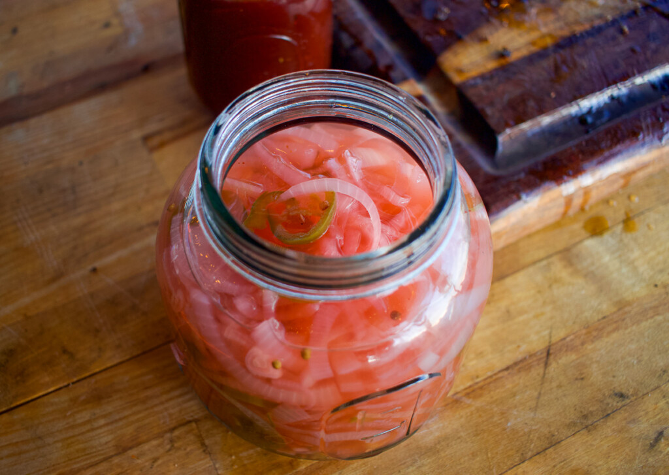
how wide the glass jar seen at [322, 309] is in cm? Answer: 15.5
